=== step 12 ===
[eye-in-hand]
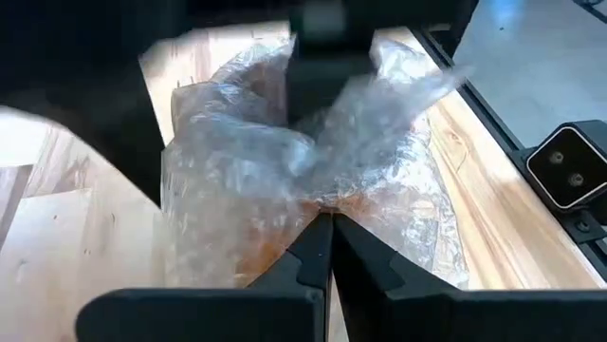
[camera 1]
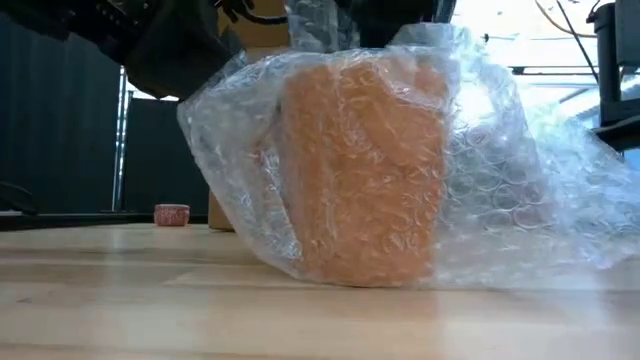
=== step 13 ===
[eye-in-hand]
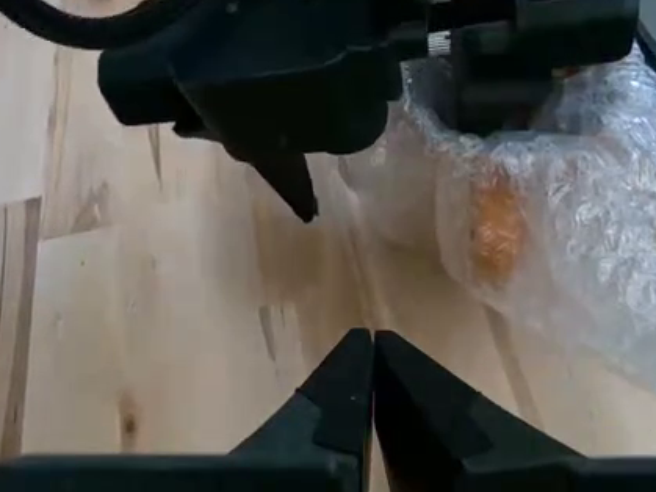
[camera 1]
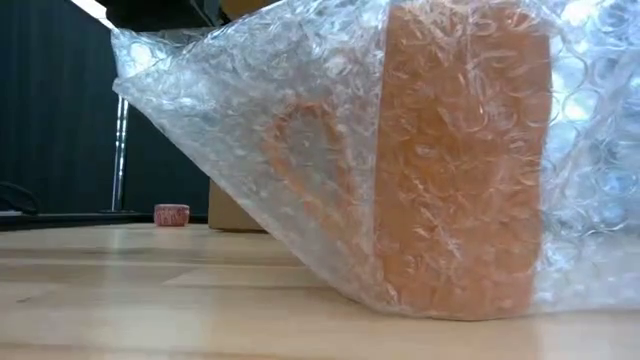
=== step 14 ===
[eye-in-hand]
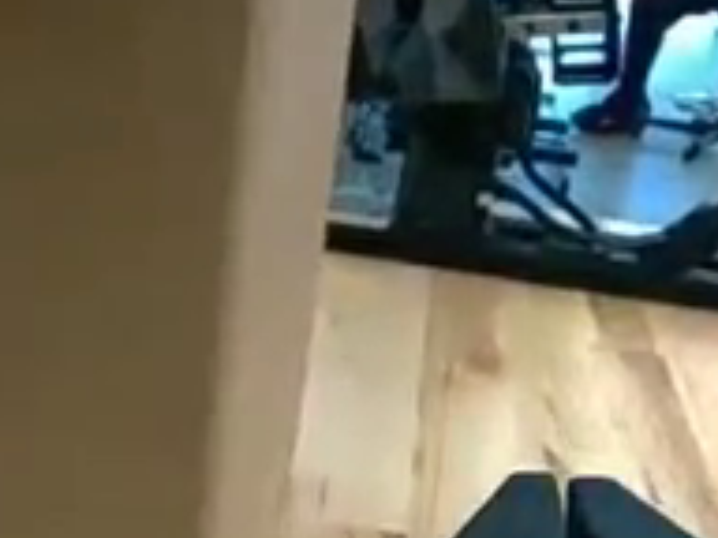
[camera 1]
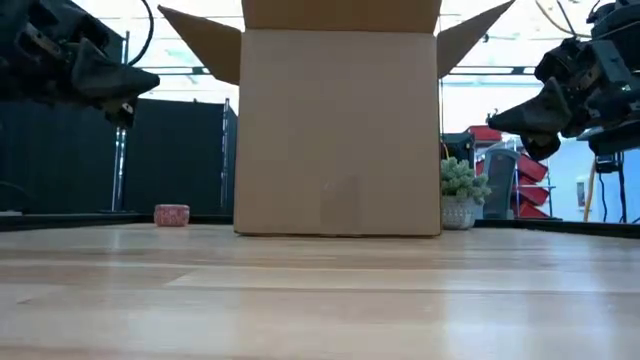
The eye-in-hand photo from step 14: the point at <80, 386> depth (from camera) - 19 centimetres
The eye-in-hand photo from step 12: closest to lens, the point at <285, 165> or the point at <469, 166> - the point at <285, 165>
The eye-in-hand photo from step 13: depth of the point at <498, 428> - 6 centimetres
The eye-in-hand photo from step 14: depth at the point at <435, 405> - 52 centimetres
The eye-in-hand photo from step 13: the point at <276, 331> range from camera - 24 centimetres
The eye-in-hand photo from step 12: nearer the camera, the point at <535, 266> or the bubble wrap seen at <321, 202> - the bubble wrap seen at <321, 202>
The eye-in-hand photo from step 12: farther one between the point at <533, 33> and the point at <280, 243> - the point at <533, 33>
